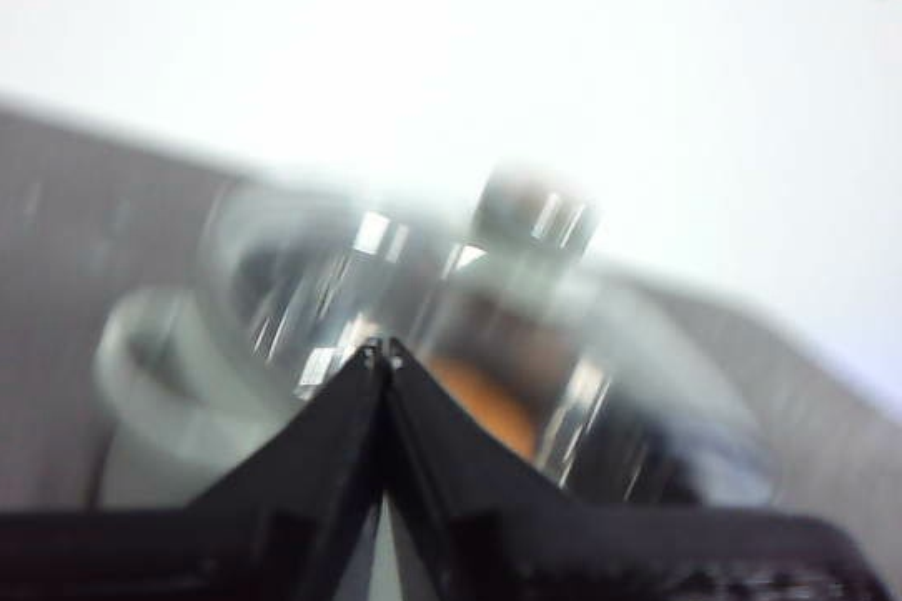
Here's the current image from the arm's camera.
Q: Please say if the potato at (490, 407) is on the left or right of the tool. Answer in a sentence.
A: In the photo, the potato at (490, 407) is found to the right of the gripper.
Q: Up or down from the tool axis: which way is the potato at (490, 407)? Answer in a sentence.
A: In the tool frame, pointing straight at the potato at (490, 407) requires the gripper to move down.
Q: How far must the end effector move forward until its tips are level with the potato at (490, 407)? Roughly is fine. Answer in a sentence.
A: Along where the gripper points, the separation between its tips and the potato at (490, 407) is 0.17m.
